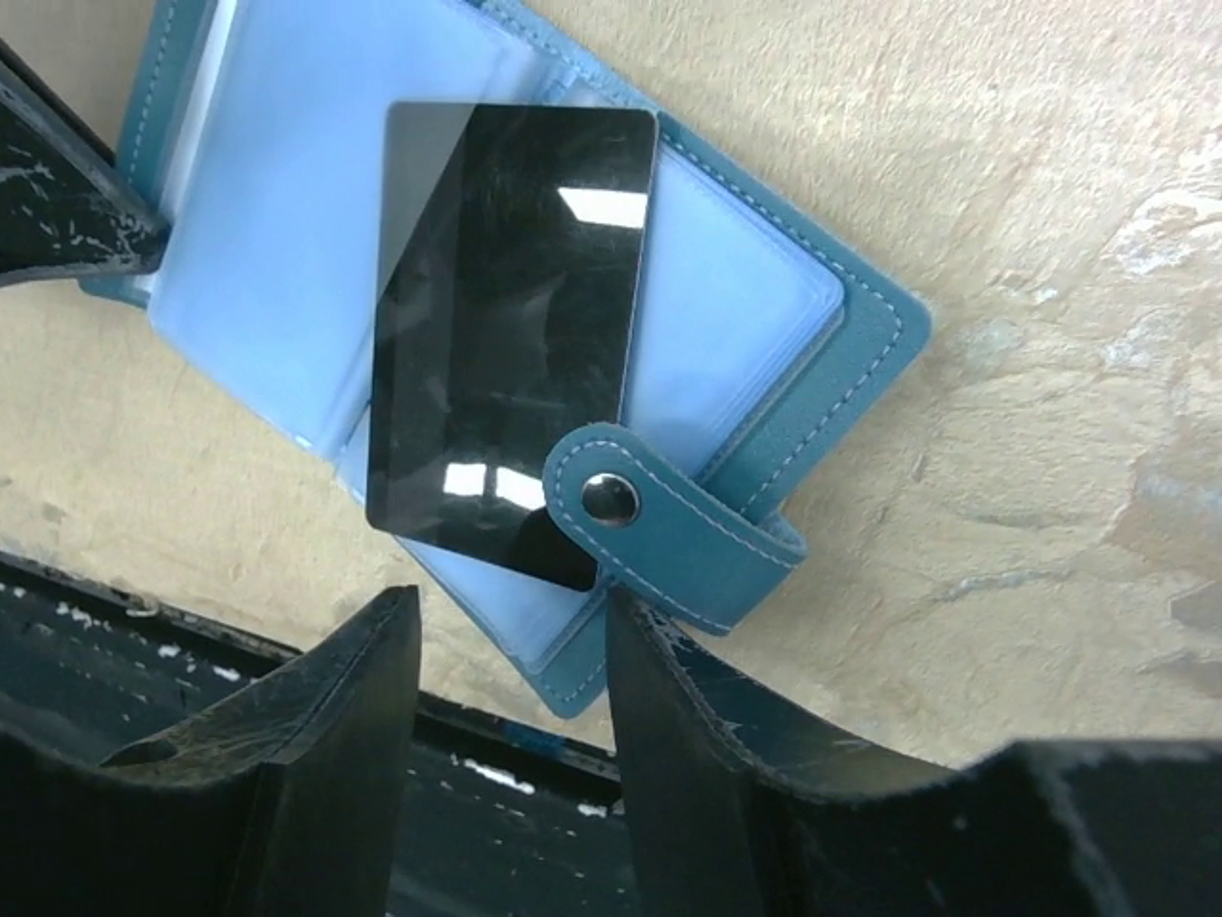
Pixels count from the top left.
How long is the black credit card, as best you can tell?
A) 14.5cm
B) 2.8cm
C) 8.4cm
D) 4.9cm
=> C
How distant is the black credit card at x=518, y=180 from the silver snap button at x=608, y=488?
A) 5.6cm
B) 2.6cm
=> A
